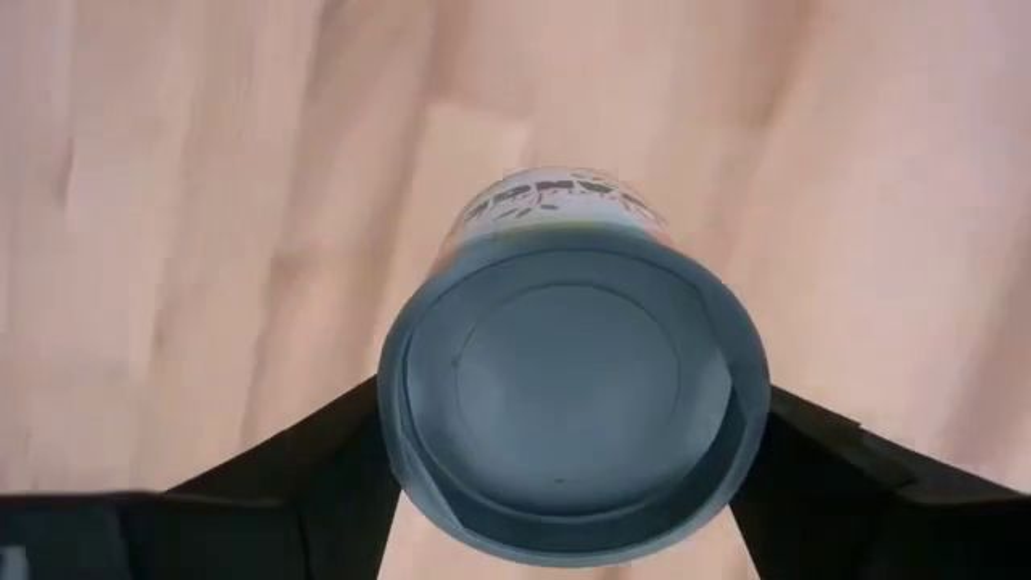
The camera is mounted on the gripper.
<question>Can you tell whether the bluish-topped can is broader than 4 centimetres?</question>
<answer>Yes</answer>
